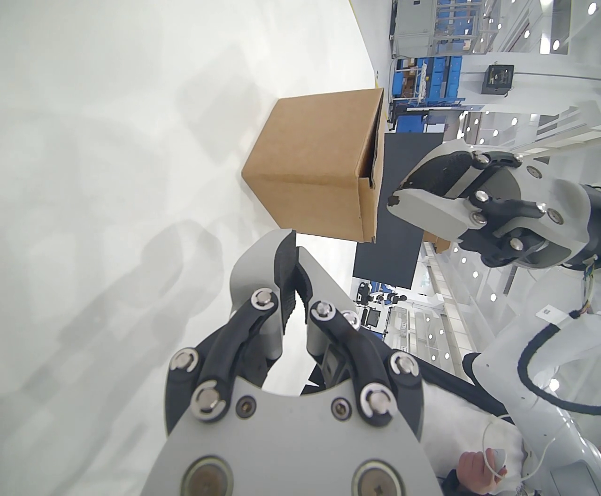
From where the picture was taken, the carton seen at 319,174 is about fourteen centimetres away.
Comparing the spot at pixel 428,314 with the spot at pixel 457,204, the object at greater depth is the spot at pixel 428,314.
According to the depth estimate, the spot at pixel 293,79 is twenty centimetres from the camera.
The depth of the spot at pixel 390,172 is one hundred four centimetres.
